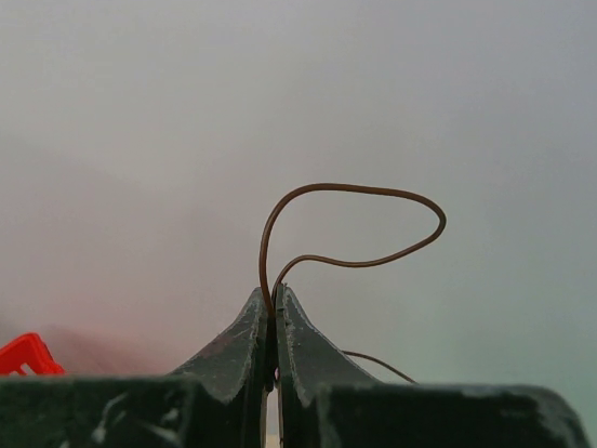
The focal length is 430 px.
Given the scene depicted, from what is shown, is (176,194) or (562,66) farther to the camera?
(176,194)

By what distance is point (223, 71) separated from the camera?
1.001 feet

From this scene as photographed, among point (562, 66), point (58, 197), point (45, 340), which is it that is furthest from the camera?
point (45, 340)

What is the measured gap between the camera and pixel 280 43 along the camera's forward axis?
0.935 feet

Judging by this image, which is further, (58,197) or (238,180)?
(58,197)

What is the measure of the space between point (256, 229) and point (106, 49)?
0.188 metres

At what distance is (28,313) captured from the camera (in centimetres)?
56.8

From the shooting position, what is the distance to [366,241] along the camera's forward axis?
0.374 meters

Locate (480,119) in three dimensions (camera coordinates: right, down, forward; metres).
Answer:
(0.122, -0.070, 0.290)

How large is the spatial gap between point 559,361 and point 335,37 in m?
0.380

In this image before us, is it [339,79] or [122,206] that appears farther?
[122,206]

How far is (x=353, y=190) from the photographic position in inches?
13.43

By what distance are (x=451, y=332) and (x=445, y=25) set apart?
0.291 m

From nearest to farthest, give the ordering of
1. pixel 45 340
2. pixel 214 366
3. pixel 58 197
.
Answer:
pixel 214 366
pixel 58 197
pixel 45 340

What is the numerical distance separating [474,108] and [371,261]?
15.7 cm

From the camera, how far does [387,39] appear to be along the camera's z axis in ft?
0.886

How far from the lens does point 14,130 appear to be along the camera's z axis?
0.377m

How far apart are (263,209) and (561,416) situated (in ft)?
1.134

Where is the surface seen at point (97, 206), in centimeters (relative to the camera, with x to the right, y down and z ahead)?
(-19.9, -1.8, 41.3)

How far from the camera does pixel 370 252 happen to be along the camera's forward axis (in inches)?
15.00

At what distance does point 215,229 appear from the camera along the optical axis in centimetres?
40.0

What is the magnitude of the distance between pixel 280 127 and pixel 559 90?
0.604 feet

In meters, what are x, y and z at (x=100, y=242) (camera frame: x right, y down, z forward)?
(-0.212, 0.020, 0.445)
